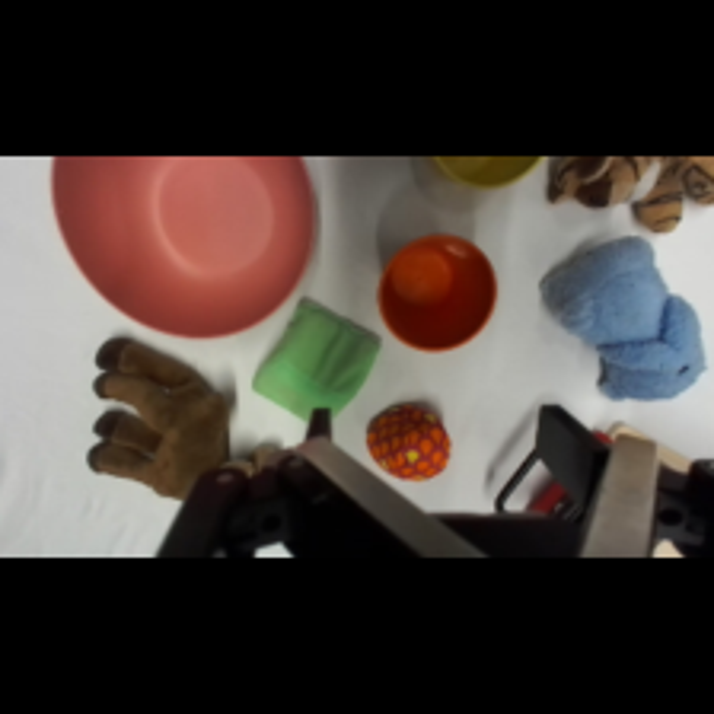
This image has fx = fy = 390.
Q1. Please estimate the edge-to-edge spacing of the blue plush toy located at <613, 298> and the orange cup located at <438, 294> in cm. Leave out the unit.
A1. 6.8

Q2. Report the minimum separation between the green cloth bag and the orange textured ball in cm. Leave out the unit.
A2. 4.2

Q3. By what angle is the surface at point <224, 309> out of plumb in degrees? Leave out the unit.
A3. 28

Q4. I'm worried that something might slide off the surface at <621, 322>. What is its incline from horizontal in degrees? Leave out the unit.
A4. 8

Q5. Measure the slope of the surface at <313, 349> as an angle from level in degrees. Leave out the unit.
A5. 39

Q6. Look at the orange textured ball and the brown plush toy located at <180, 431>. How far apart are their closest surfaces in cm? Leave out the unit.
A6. 12.4

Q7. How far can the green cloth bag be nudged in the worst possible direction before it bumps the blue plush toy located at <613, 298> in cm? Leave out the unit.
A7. 14.1

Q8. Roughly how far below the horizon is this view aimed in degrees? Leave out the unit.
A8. 72

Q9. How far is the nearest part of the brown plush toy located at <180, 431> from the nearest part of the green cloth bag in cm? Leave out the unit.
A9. 2.8

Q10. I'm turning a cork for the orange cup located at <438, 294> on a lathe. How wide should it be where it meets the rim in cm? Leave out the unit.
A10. 7.1

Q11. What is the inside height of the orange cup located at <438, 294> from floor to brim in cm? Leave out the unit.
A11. 7.7

